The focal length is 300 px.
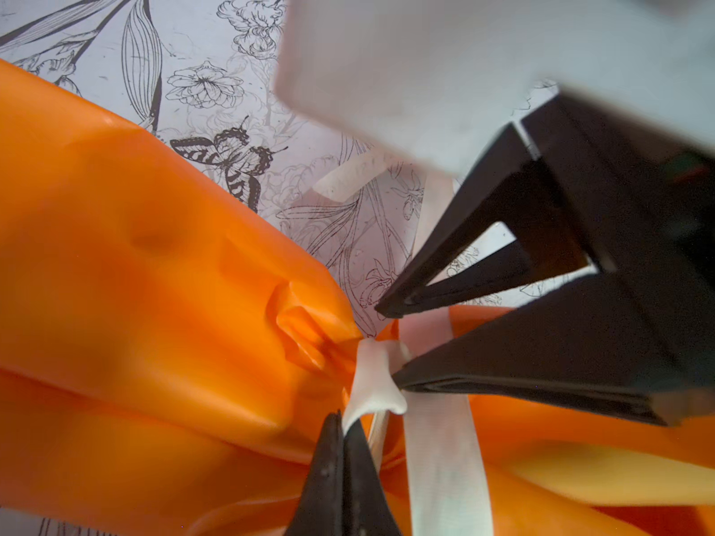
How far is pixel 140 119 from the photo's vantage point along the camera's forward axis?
0.759 ft

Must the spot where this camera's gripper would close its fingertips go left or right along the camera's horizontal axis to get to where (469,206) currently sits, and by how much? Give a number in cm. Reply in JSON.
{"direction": "right", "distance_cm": 4.2}

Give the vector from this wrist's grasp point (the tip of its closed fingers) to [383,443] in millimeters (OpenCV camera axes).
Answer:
(15, 7, 9)

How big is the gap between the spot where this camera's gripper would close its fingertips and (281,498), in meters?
0.030

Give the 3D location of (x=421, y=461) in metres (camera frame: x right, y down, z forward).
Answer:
(0.020, 0.057, 0.096)

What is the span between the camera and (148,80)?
0.248m

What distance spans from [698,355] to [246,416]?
0.102m

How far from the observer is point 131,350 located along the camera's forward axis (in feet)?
0.275

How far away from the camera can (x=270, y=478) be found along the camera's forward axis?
100 mm

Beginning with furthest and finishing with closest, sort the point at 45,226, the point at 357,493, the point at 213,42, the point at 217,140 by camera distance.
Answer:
1. the point at 213,42
2. the point at 217,140
3. the point at 45,226
4. the point at 357,493

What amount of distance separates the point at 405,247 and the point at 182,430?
6.77 inches

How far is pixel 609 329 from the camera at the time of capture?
0.063 metres

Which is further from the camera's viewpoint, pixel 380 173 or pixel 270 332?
pixel 380 173

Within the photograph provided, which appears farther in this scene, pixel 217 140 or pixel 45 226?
pixel 217 140

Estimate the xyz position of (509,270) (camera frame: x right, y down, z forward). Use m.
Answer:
(0.062, 0.001, 0.128)

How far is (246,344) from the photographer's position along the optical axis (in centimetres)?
10.1

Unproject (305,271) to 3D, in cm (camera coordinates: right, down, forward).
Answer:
(-2.1, 0.1, 12.0)

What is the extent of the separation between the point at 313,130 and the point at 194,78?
116 millimetres

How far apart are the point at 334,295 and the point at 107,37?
0.334m

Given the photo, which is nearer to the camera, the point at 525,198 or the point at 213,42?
the point at 525,198

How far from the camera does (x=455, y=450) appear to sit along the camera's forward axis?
0.099 m

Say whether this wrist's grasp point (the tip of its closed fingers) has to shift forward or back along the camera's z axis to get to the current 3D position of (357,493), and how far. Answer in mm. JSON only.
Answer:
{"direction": "back", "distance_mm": 31}

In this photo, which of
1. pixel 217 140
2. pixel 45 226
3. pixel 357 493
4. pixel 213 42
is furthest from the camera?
pixel 213 42

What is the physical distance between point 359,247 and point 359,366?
120 mm

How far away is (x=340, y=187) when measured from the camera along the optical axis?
0.238 m

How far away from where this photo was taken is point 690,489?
9.7 cm

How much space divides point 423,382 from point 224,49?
325 mm
